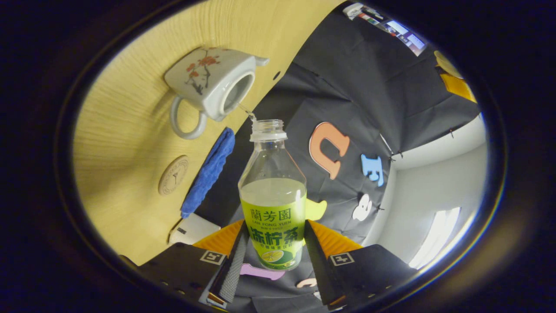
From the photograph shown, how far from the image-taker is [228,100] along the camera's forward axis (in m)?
0.11

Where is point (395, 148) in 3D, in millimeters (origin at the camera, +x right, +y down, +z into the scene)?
(1286, -138, 1139)

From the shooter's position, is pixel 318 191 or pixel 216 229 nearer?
pixel 216 229

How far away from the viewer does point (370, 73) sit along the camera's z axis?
0.55 metres

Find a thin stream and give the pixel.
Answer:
(247, 111)

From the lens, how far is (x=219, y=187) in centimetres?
55.7

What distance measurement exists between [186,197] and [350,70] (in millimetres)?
1104

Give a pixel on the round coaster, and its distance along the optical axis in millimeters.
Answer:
(173, 174), 201 millimeters

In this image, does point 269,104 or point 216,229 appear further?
point 269,104

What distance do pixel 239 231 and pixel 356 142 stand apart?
3.382 ft

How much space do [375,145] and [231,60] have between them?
52.03 inches

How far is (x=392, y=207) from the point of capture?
5.129 feet

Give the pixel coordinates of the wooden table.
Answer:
(130, 130)

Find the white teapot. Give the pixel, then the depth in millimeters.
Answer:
(213, 82), 64 millimeters

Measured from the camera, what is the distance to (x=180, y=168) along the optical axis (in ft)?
0.71

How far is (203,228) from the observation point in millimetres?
396

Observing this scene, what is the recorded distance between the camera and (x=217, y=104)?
0.08 meters

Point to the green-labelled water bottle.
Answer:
(272,196)

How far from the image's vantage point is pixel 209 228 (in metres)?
0.42

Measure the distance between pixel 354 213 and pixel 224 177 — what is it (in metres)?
0.94

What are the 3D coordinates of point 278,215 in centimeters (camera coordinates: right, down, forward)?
(-0.1, 4.9, 10.1)

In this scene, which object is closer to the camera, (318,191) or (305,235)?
(305,235)
